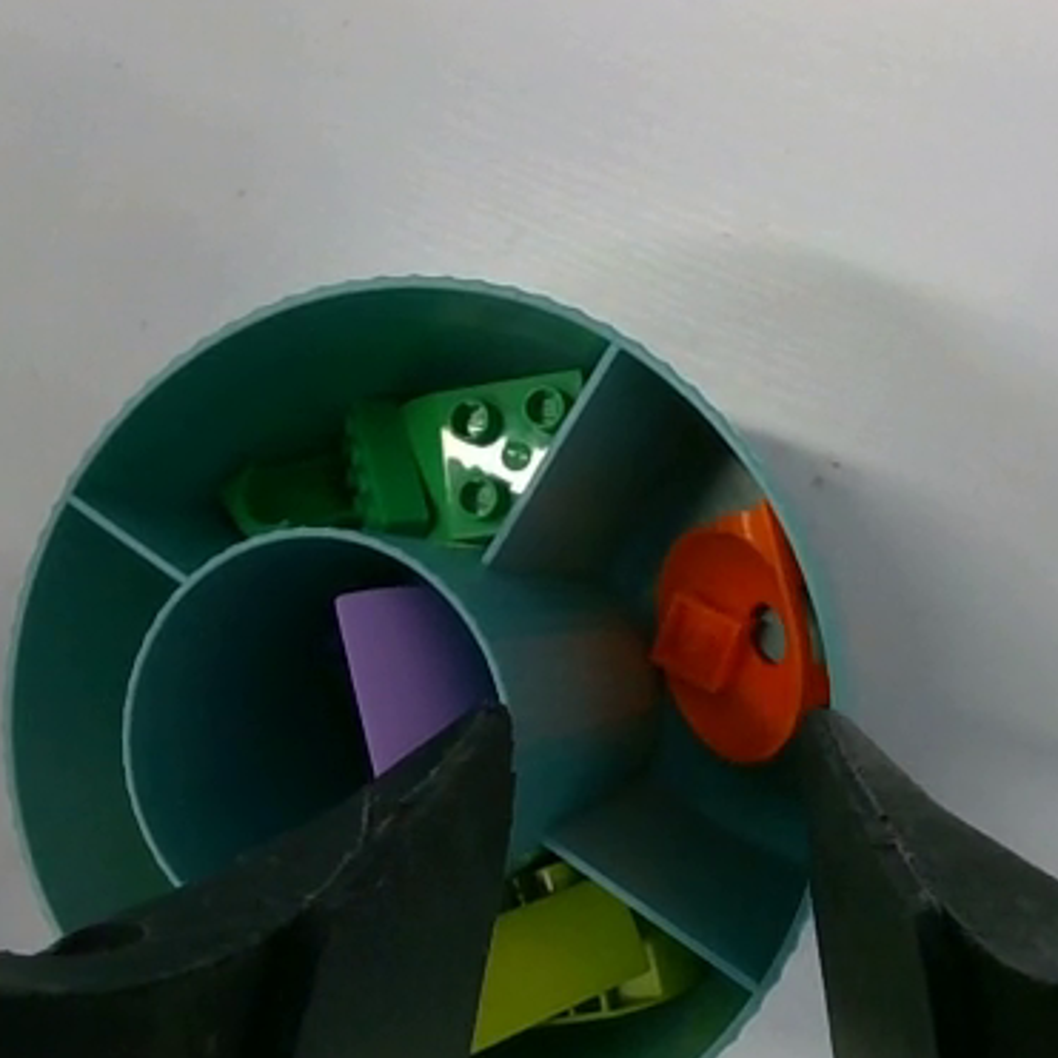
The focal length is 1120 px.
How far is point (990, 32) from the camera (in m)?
0.26
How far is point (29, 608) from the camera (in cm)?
19.6
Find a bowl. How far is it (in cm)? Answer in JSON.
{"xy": [47, 691], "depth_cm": 20.1}
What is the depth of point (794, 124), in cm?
26.5
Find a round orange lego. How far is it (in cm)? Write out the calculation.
Pixel: (734, 640)
Edges: (698, 528), (764, 759)
Span in pixels = sqrt((764 - 698)^2 + (759 - 528)^2) = 240 px
Actual span: about 4.8 cm
Depth = focal length * actual span / span in pixels = 1120 * 4.8 / 240 = 22.4 cm
